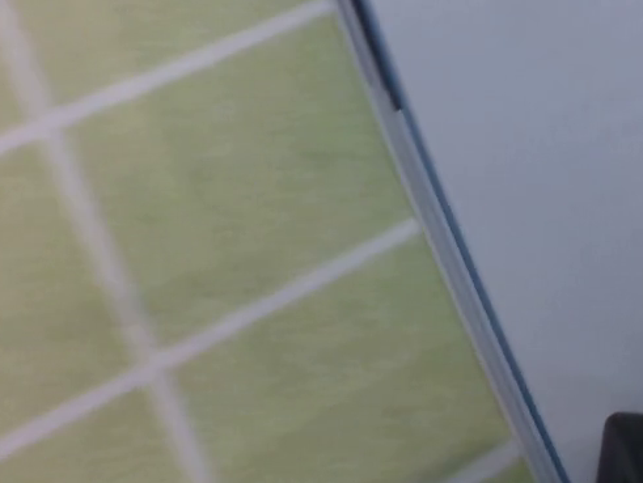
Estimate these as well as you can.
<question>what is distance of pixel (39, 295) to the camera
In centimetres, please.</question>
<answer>11.6 centimetres</answer>
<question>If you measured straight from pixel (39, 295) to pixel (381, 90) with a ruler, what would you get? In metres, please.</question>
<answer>0.062 metres</answer>
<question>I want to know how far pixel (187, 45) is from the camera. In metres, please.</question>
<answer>0.127 metres</answer>
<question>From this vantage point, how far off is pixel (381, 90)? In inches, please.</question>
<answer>5.2 inches</answer>
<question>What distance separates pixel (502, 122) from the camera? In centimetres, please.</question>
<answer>13.2 centimetres</answer>
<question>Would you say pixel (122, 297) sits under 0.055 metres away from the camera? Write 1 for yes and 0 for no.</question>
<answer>0</answer>
